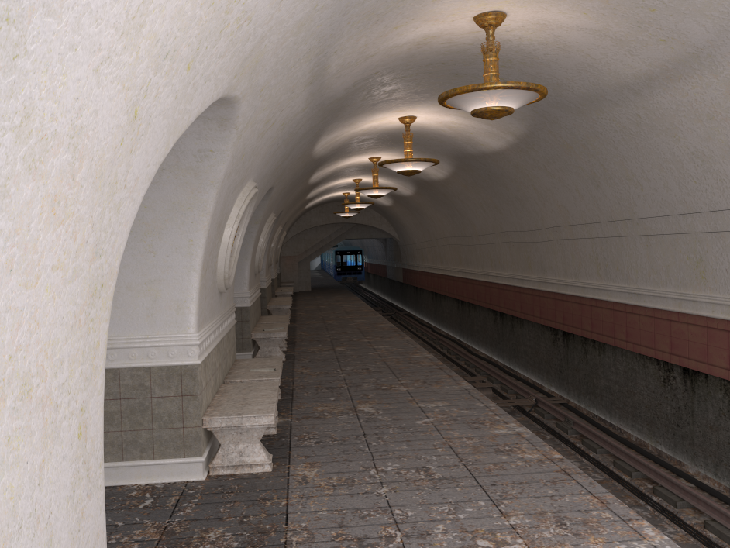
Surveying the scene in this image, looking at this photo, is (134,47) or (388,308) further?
(388,308)

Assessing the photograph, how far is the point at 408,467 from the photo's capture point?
5.90 m

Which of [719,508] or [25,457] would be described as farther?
[719,508]

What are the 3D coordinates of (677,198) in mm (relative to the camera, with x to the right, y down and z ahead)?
(3679, -885, 8089)

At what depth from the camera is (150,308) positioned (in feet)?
18.7

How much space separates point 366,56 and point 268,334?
6325 millimetres

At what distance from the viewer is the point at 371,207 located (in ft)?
97.8

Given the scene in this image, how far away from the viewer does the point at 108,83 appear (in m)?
2.19

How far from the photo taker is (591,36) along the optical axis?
21.6ft

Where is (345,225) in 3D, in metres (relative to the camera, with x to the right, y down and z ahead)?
(-0.92, -2.24, 32.03)

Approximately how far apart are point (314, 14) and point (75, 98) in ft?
8.73

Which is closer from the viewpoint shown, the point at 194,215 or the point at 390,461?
the point at 194,215

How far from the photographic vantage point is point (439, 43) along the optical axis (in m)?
7.09

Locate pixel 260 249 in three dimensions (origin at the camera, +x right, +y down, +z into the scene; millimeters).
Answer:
(-1944, -448, 12807)

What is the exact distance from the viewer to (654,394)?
9.51 m

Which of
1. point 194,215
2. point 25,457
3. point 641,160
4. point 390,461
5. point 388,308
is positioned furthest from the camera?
point 388,308

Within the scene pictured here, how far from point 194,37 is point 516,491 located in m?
4.04

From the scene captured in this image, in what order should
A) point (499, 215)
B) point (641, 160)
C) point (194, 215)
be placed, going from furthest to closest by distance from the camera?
point (499, 215)
point (641, 160)
point (194, 215)

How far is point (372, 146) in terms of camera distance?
1420 cm

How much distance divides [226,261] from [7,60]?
5.40m

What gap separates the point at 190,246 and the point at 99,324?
2810 mm

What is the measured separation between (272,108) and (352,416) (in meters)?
3.71

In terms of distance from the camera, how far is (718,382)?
802 cm
